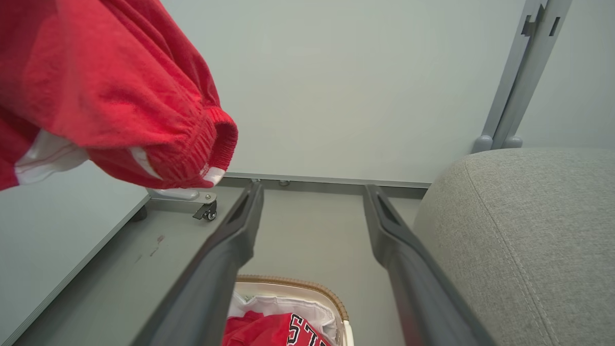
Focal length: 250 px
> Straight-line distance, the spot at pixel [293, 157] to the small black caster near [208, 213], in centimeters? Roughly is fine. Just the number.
30
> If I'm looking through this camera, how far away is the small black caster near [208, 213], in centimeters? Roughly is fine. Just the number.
73
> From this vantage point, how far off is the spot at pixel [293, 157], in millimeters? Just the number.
746
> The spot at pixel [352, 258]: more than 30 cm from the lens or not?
yes
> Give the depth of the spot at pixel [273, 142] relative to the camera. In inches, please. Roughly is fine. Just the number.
29
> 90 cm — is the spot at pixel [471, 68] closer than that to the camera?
yes
